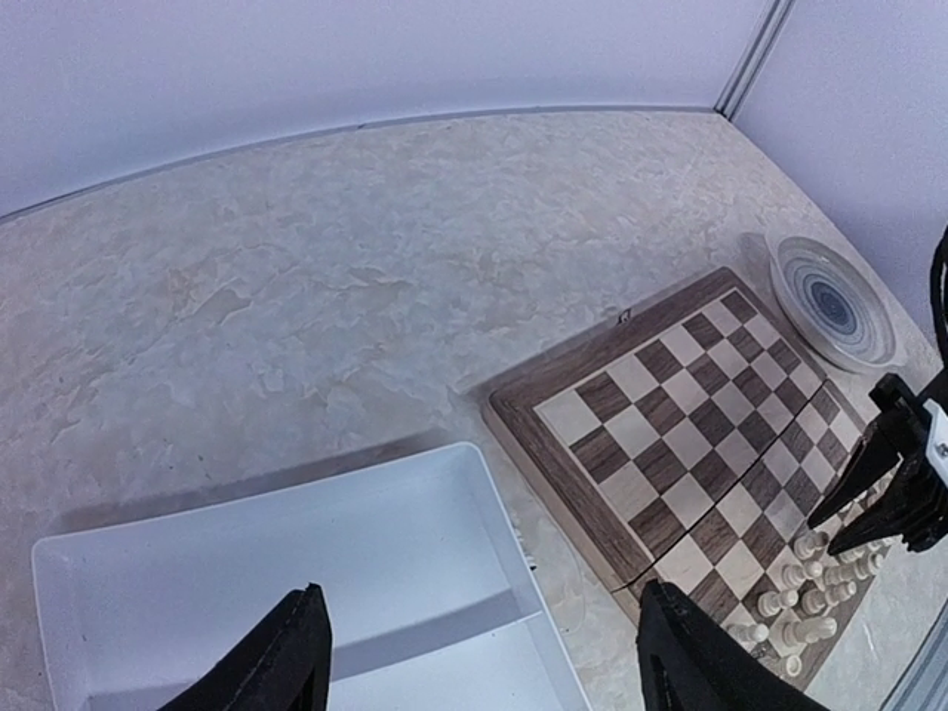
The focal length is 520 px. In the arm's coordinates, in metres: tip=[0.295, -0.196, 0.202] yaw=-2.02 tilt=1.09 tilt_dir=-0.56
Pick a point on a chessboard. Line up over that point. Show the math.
Chessboard: pixel (683, 440)
Spot straight below the gripper: (410, 659)
Error right in the picture ~ 0.176 m
Error up in the picture ~ 0.133 m
Picture right, in the arm's axes = (cos(yaw), sin(yaw)) = (cos(-2.02), sin(-2.02)) = (-0.434, -0.901)
Picture up, in the arm's axes = (-sin(yaw), cos(yaw)) = (0.901, -0.434)
Move = error right * picture right + error up * picture up = 0.176 * (-0.434, -0.901) + 0.133 * (0.901, -0.434) = (0.043, -0.216) m
Target = tip + move = (0.295, -0.196) + (0.043, -0.216) = (0.338, -0.412) m
Distance to move = sqrt(0.043**2 + (-0.216)**2) = 0.220 m
Lined up to begin with (within 0.02 m)? 0.220 >= 0.02, so no
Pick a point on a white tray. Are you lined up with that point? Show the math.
White tray: pixel (442, 625)
Spot straight below the gripper: (410, 659)
Error right in the picture ~ 0.017 m
Error up in the picture ~ 0.019 m
Picture right, in the arm's axes = (cos(yaw), sin(yaw)) = (cos(-2.02), sin(-2.02)) = (-0.434, -0.901)
Picture up, in the arm's axes = (-sin(yaw), cos(yaw)) = (0.901, -0.434)
Move = error right * picture right + error up * picture up = 0.017 * (-0.434, -0.901) + 0.019 * (0.901, -0.434) = (0.010, -0.024) m
Target = tip + move = (0.295, -0.196) + (0.010, -0.024) = (0.305, -0.220) m
Distance to move = sqrt(0.010**2 + (-0.024)**2) = 0.026 m
Lined up (within 0.02 m)? 0.026 >= 0.02, so no
